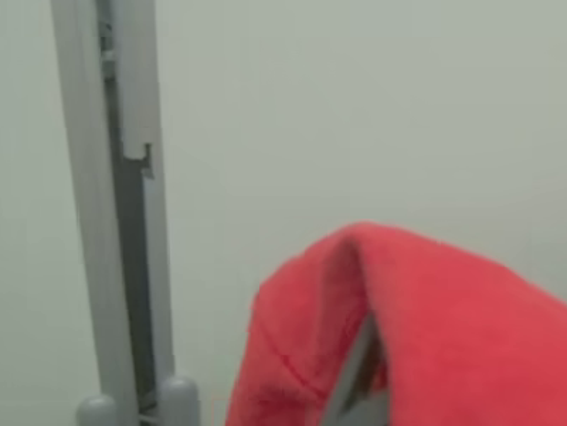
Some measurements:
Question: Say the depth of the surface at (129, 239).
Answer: 69.0cm

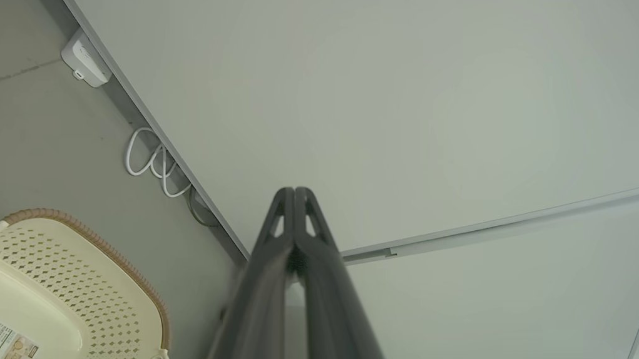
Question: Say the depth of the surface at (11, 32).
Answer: 46.6cm

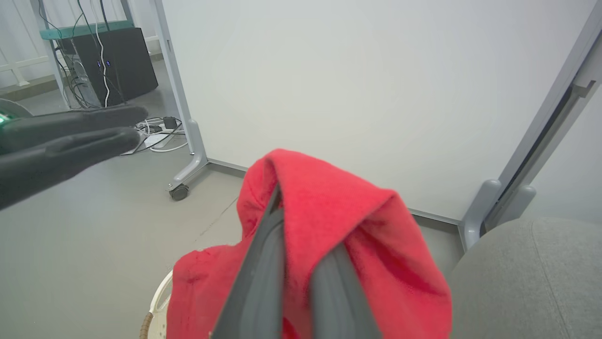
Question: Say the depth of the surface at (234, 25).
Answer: 58.5cm

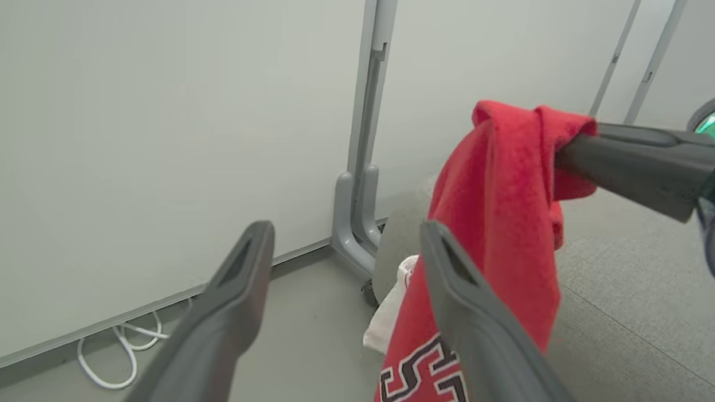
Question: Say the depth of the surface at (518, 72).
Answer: 103.0cm

